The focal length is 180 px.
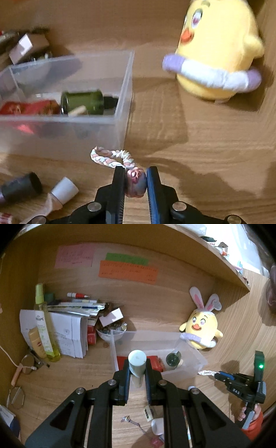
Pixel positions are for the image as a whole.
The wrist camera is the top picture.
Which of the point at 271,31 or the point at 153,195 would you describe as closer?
the point at 153,195

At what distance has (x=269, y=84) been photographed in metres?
0.22

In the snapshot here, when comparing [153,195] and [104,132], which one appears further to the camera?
[104,132]

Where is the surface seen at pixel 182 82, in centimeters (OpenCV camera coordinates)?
(6.9, -4.7, 27.1)

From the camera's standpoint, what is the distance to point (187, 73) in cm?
22.2

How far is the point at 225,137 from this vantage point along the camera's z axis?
222 millimetres

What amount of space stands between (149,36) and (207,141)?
253mm

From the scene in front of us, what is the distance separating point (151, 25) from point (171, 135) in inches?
9.46

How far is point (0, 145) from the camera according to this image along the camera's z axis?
0.20 metres

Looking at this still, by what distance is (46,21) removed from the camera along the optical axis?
1.134ft

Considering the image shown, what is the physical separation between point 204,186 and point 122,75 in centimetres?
21.1

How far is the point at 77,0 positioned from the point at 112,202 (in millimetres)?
391

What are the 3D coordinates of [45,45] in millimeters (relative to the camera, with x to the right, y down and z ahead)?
(-216, -164, 364)

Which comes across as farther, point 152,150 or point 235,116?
point 235,116

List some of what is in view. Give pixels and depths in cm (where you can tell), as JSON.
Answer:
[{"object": "box", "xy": [50, 127], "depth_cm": 16.3}, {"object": "braided pastel cord", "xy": [108, 157]}]

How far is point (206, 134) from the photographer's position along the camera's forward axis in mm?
229

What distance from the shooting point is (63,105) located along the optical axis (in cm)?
22.3

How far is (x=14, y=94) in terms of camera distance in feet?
1.00
